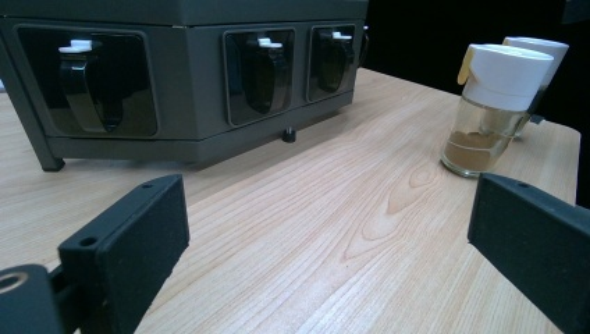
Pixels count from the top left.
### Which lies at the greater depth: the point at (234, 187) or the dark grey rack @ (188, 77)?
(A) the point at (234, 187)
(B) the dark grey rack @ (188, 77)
(A) the point at (234, 187)

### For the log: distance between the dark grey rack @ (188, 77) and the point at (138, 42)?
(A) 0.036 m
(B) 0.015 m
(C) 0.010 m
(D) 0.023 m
(A) 0.036 m

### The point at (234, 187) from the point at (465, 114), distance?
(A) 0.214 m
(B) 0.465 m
(A) 0.214 m

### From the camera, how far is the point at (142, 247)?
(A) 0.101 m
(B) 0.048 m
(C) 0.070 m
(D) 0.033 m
(C) 0.070 m

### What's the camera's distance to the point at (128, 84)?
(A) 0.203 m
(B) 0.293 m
(A) 0.203 m

